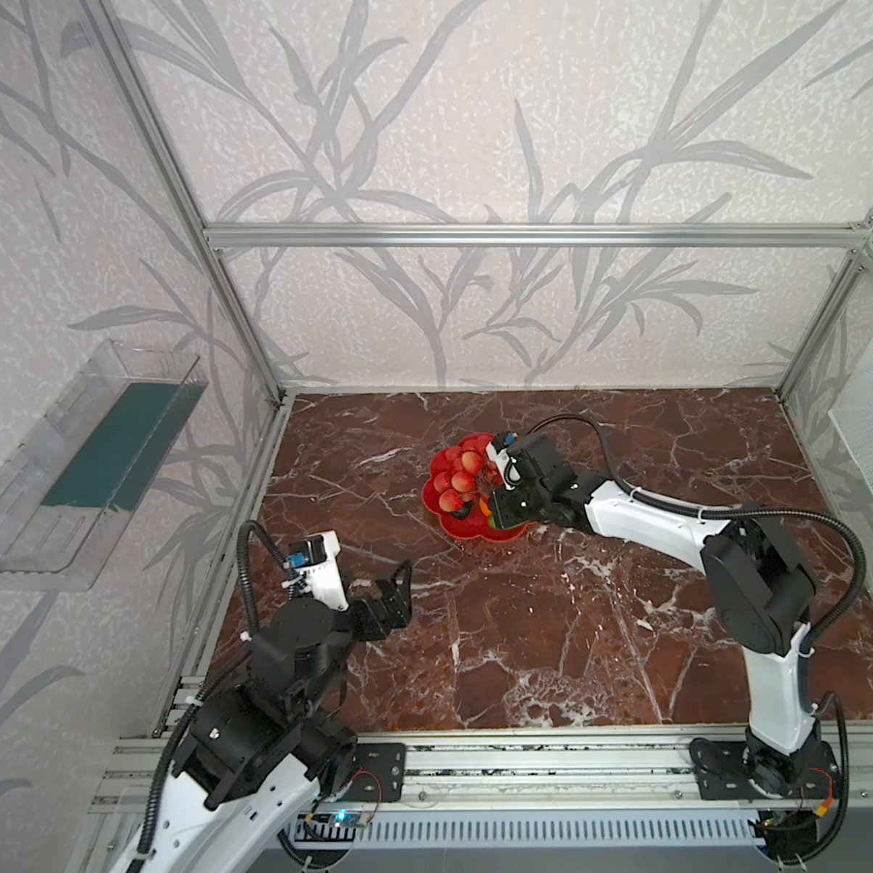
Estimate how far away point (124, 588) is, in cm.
80.4
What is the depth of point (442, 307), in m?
1.109
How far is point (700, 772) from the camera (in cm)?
75.4
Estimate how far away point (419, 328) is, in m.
1.152
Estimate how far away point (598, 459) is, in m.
1.119
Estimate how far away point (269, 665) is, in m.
0.495
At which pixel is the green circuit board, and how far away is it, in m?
(342, 818), 0.720 m
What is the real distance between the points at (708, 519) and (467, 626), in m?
0.489
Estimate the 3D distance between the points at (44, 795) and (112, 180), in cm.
81.6
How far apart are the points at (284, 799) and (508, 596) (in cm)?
42.9
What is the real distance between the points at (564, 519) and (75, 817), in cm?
76.1
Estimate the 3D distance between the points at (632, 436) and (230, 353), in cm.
86.0
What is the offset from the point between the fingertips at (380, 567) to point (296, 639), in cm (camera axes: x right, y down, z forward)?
-2.5, 1.2, -22.2
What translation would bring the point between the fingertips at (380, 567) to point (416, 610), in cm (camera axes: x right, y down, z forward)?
1.6, 12.0, 19.6
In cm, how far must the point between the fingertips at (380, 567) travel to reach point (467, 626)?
24.6
